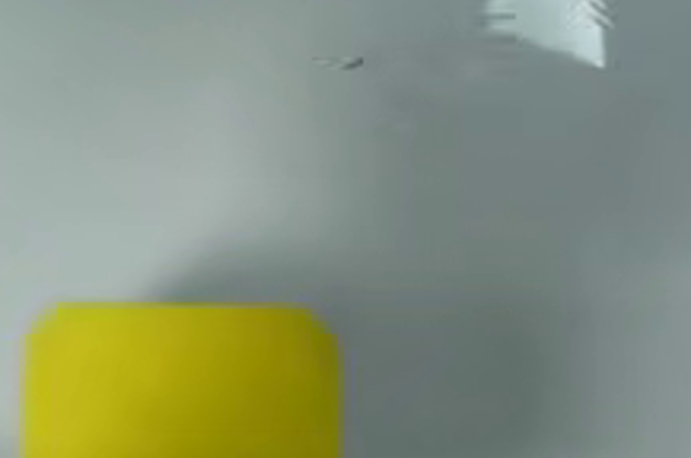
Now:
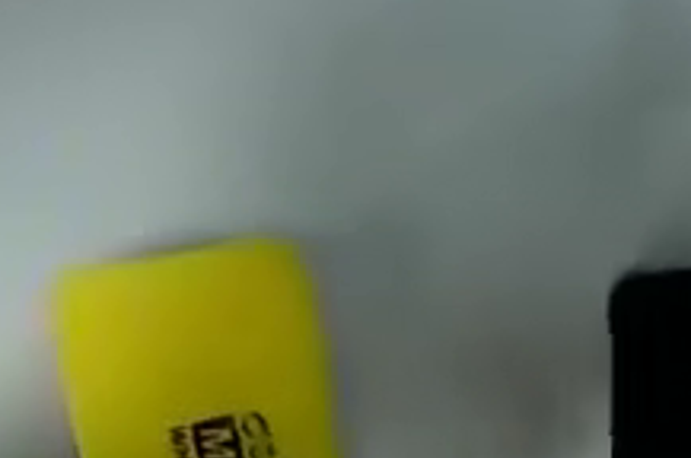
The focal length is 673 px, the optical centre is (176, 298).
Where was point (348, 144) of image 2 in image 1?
[461, 429]
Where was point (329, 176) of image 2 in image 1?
[437, 455]
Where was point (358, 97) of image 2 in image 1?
[483, 387]
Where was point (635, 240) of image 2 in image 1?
out of view
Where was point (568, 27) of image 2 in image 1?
[676, 330]
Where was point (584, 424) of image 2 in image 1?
out of view
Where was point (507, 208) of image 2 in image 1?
out of view
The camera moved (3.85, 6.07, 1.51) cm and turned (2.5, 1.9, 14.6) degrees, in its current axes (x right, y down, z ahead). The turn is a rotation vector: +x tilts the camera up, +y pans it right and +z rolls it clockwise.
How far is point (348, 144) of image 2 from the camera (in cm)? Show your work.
In image 1: (461, 429)
Lens distortion: too large to triangulate
Depth ≈ 15.7 cm
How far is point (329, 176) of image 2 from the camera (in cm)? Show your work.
In image 1: (437, 455)
Lens distortion: too large to triangulate
Depth ≈ 15.5 cm
